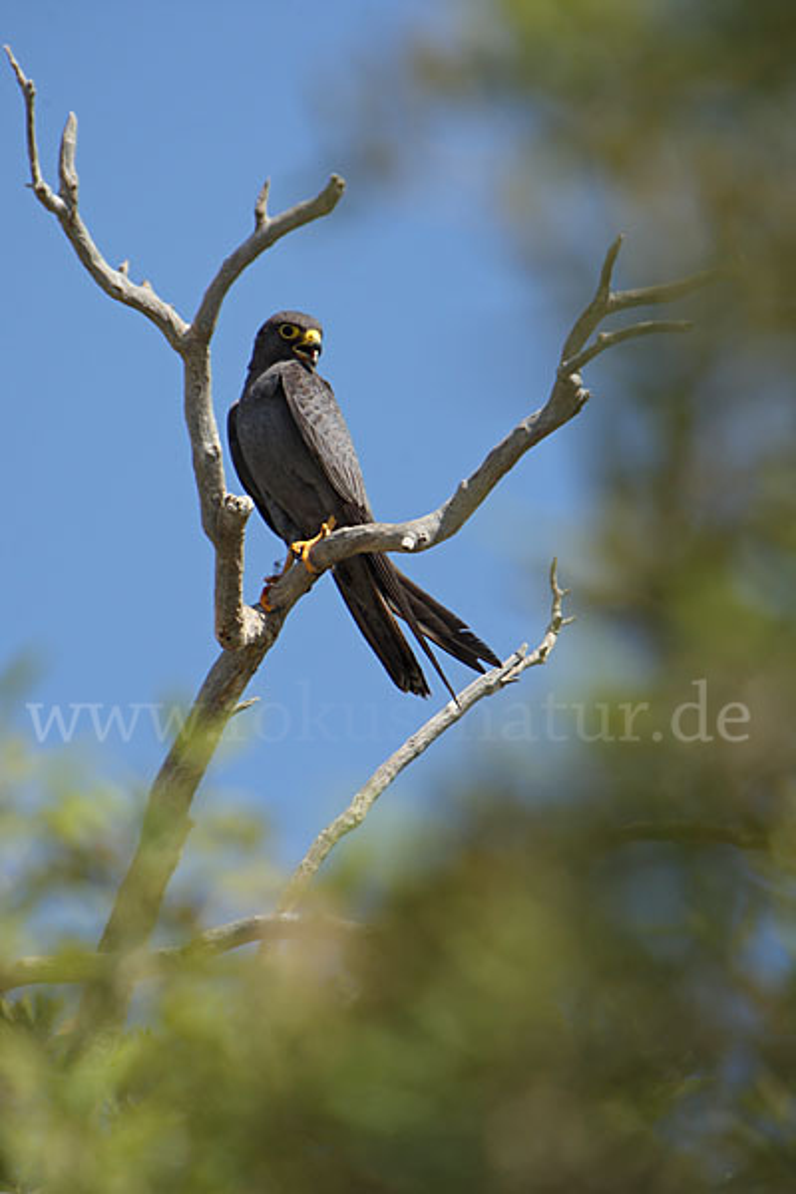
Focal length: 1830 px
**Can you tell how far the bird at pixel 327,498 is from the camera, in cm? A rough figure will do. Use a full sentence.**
The range from the camera to the bird at pixel 327,498 is 148 cm.

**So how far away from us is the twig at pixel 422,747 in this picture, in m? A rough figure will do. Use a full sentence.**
Seen from the camera, the twig at pixel 422,747 lies at a depth of 1.35 m.

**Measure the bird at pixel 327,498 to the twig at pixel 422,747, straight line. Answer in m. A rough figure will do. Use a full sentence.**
Going straight from the bird at pixel 327,498 to the twig at pixel 422,747 covers 0.24 m.

